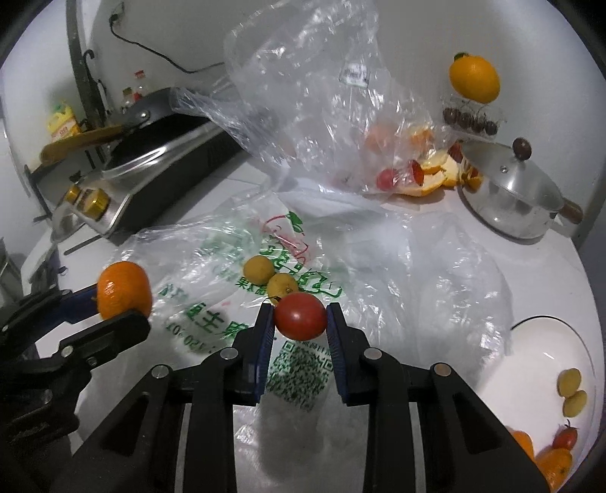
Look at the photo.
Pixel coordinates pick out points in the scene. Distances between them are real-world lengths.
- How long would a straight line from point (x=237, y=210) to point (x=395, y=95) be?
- Around 22.3 cm, point to point.
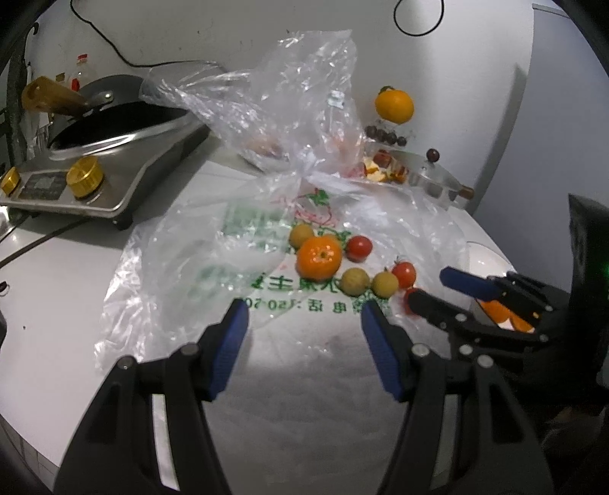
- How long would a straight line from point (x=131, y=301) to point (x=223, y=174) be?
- Around 26.4 cm, point to point.
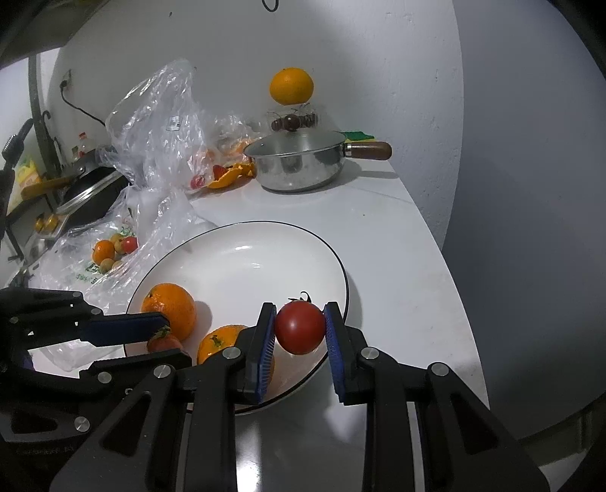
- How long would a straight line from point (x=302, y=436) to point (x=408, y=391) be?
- Around 7.8 cm, point to point.
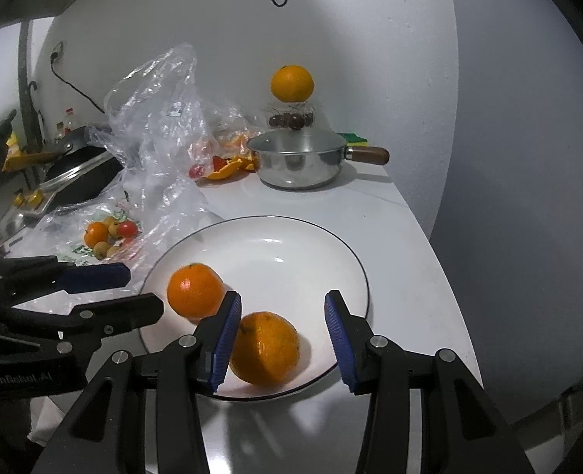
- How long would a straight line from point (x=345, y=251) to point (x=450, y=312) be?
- Around 11.3 cm, point to point.
